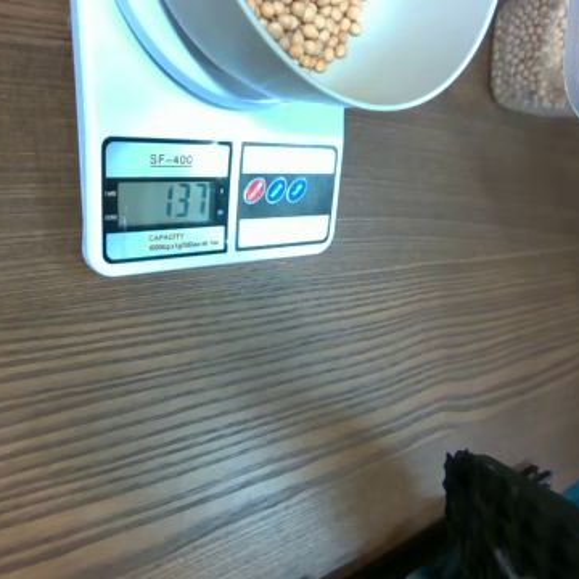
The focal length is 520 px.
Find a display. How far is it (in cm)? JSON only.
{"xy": [156, 201], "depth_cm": 24.1}
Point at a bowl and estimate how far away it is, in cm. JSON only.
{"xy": [414, 47], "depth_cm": 23.5}
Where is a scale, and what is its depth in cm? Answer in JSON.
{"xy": [209, 160], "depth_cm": 25.1}
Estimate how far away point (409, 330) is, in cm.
38.9
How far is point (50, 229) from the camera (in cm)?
23.5
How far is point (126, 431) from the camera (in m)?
0.270
